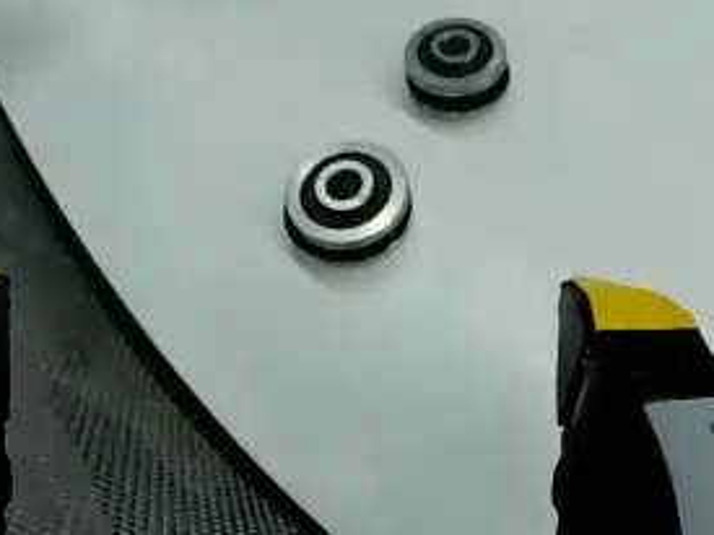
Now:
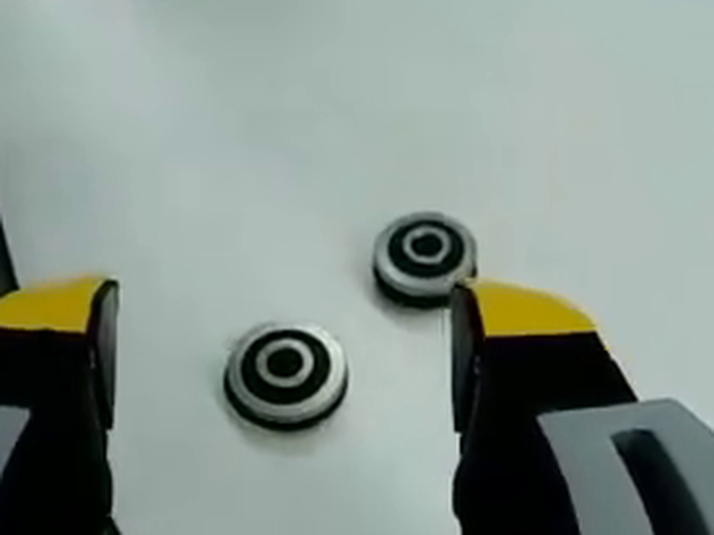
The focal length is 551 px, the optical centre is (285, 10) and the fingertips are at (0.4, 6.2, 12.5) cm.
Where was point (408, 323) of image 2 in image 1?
[450, 128]
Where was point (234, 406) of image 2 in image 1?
[298, 242]
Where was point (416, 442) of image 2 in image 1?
[491, 256]
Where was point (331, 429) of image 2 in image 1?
[402, 250]
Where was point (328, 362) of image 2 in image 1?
[388, 177]
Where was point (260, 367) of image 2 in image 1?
[320, 193]
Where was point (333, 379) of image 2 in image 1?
[397, 194]
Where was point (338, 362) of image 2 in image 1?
[398, 176]
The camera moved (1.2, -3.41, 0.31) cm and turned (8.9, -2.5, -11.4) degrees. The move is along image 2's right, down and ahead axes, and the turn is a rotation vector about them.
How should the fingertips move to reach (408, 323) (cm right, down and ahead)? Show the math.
Same point in image 1: (450, 128)
Lens distortion: too large to triangulate
Depth ≈ 19.0 cm
Right of the camera ≈ 4.9 cm
Down from the camera ≈ 12.5 cm
From the fingertips = (right, down, depth) - fingertips = (4.9, 12.5, 19.0) - (0.4, 6.2, 12.5) = (4.5, 6.3, 6.5) cm
Between the fingers? no
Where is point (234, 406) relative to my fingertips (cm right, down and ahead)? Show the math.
Same point in image 1: (298, 242)
Lens distortion: too large to triangulate
Depth ≈ 15.9 cm
Right of the camera ≈ -1.8 cm
Down from the camera ≈ 14.1 cm
From the fingertips = (right, down, depth) - fingertips = (-1.8, 14.1, 15.9) - (0.4, 6.2, 12.5) = (-2.2, 7.9, 3.4) cm
Between the fingers? no
